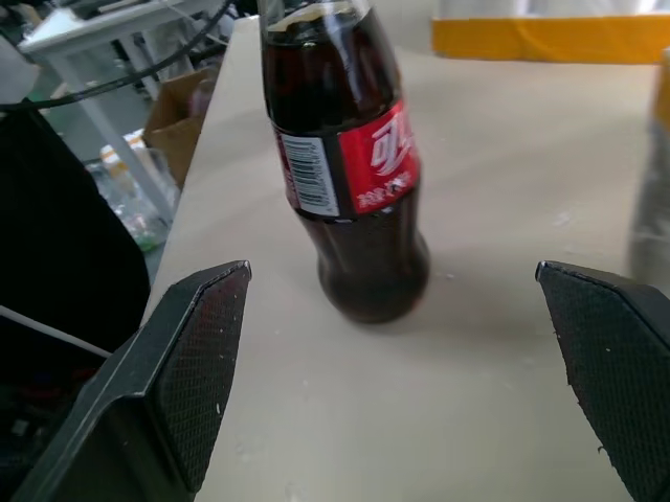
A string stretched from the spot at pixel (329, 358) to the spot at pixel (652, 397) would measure 13.7 centimeters.
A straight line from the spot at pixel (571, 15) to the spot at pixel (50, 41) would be 129.7 centimeters long.
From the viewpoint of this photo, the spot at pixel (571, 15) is 30.8 centimeters away.
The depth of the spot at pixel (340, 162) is 14.2 centimeters.
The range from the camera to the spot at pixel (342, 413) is 16.9 centimeters.
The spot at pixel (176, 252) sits 27.1 centimeters from the camera.
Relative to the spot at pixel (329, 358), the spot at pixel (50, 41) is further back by 92.5 centimeters.
